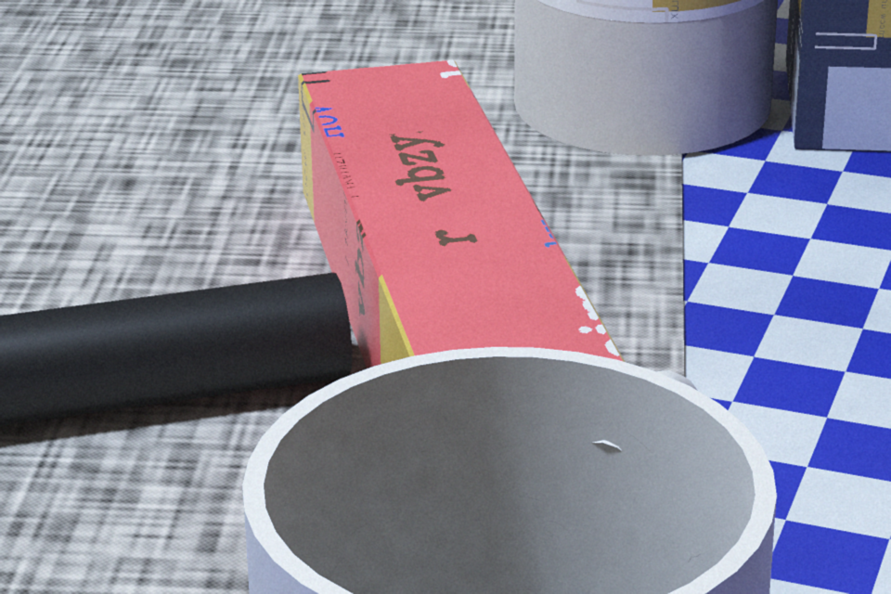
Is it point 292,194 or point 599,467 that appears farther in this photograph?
point 292,194

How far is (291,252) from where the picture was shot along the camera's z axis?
0.588 meters

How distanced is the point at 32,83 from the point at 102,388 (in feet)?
0.690

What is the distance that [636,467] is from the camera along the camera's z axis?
0.360 metres

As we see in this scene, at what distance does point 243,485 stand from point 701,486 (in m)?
0.073

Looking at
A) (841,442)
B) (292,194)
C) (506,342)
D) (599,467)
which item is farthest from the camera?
(292,194)

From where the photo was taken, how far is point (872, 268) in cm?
58.0

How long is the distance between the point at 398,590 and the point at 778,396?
174mm

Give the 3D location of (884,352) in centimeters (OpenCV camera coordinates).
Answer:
(10.5, 1.3, 54.2)

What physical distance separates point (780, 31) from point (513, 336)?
0.284 metres

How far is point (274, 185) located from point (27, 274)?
0.259ft

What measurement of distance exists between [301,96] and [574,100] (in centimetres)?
8.4

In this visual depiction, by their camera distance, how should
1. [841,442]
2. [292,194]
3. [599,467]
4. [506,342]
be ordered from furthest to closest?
1. [292,194]
2. [841,442]
3. [506,342]
4. [599,467]

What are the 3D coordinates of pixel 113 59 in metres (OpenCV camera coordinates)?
(-0.103, -0.074, 0.705)

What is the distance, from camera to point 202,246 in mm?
591

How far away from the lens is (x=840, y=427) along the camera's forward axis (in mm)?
512

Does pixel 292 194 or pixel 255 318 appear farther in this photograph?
pixel 292 194

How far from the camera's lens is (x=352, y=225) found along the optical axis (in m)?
0.531

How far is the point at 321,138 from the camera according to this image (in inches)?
22.37

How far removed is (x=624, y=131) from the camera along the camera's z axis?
63.6cm

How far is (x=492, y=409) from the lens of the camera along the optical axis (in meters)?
0.363

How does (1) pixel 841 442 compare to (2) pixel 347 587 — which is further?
(1) pixel 841 442

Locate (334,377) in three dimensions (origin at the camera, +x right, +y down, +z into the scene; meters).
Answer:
(-0.026, 0.019, 0.522)
